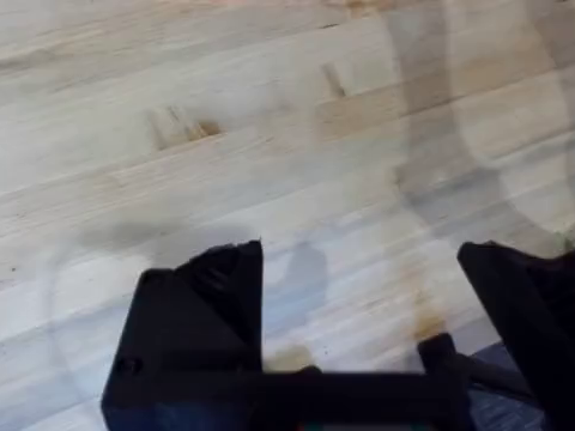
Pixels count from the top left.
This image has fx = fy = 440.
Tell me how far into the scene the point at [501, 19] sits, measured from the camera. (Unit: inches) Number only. 24.5
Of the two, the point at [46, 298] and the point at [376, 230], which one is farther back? point at [376, 230]
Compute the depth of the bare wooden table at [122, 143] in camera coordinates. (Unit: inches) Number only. 18.4
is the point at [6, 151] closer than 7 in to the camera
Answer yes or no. no
